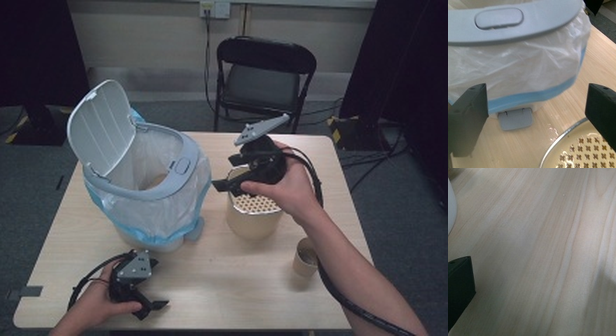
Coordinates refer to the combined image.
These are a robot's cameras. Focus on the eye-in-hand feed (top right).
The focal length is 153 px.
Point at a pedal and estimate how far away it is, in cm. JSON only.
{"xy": [515, 118], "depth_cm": 31.0}
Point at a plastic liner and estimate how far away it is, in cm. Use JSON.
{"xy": [497, 70], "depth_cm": 14.6}
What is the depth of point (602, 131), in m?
0.085
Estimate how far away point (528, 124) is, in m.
0.302
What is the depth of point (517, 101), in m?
0.188
